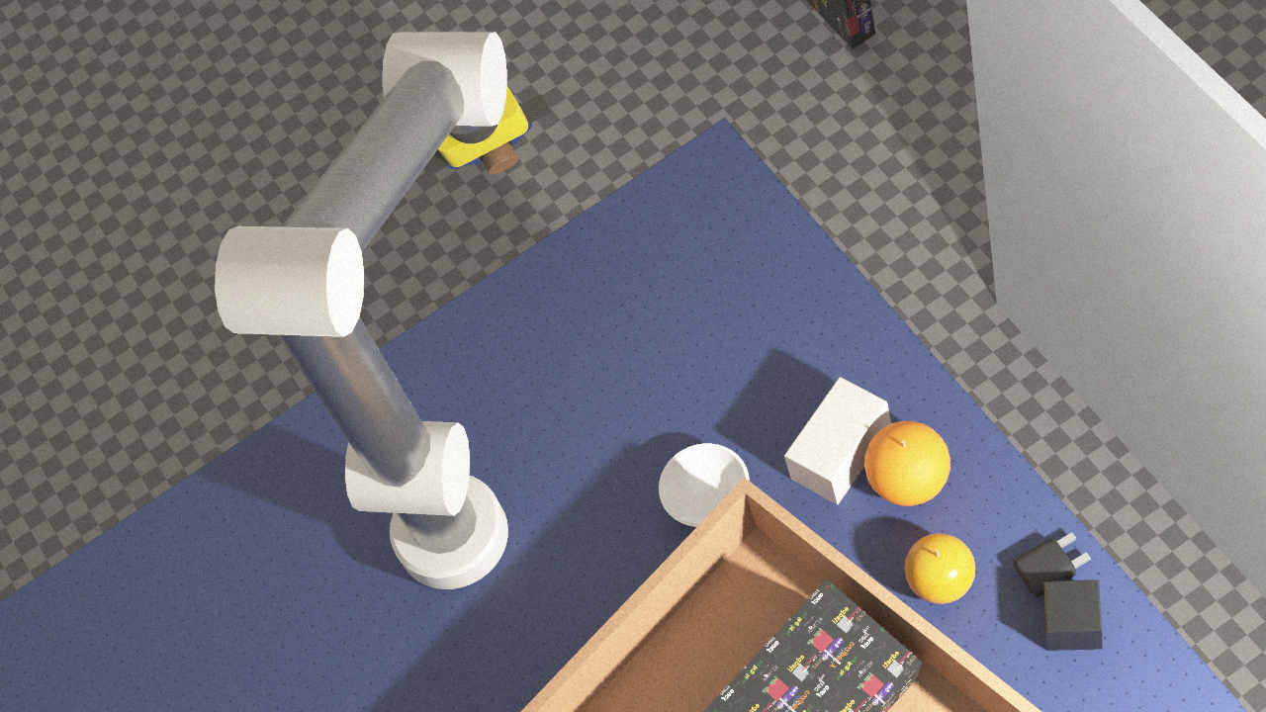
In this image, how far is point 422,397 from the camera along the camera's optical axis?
7.070 ft

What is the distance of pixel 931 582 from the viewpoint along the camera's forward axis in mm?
1921

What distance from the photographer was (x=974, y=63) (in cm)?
245.0

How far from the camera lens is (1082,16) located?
2.115m

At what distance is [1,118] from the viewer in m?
3.375

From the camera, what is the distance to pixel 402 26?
10.874 feet

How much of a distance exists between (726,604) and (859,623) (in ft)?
0.502

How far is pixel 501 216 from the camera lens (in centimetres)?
312.6

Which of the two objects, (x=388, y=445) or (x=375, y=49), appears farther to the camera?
(x=375, y=49)

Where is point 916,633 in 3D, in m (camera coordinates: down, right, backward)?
(0.229, 0.234, -1.887)

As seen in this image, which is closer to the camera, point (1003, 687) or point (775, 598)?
point (1003, 687)

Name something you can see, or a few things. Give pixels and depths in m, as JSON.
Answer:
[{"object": "cube", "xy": [1073, 615], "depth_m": 1.887}, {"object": "plug", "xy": [1047, 564], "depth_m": 1.939}]

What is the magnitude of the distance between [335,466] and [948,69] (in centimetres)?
129.3

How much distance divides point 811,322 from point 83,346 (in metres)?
1.393

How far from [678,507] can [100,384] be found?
132.9 cm

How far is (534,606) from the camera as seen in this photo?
203.2 cm

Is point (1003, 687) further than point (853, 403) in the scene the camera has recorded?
No

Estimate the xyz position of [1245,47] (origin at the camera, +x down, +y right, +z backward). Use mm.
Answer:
(-409, 813, -3029)
